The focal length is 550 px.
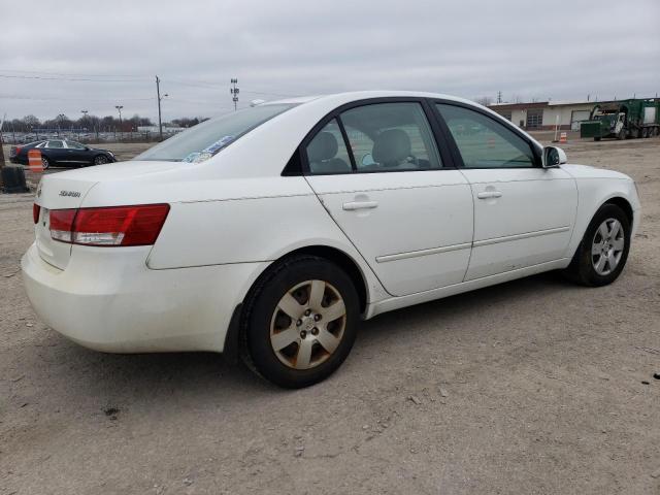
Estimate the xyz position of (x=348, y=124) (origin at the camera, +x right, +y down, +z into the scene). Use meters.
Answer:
(0.10, -0.71, 3.17)

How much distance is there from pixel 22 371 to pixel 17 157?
2180cm

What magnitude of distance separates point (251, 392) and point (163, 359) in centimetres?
74

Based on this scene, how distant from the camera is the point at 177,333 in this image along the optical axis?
257cm

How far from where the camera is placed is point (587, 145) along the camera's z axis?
1217 inches

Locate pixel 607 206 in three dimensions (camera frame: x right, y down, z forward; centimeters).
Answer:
(228, -33, 451)

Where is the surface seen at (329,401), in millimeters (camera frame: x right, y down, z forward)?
(-3, 793, 2824)

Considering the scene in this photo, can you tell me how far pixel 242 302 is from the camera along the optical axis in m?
2.66

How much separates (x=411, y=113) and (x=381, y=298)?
1.22 metres

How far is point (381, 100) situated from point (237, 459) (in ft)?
7.27

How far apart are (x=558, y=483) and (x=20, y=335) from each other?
11.2ft

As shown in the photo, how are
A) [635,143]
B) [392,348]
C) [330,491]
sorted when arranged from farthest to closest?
[635,143], [392,348], [330,491]

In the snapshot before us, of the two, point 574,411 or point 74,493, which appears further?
point 574,411

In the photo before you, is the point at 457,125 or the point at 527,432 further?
the point at 457,125

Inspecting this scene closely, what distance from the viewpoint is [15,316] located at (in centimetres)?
410

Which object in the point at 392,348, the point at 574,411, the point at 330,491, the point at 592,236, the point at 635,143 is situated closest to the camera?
the point at 330,491

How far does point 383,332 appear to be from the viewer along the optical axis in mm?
3758

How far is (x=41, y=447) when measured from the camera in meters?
2.47

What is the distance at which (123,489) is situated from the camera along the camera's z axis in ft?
7.15

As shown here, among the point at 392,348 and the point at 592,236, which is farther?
the point at 592,236

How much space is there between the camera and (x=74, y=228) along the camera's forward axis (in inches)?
97.3

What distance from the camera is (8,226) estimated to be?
7.94 meters

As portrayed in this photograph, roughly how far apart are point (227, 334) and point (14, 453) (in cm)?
105
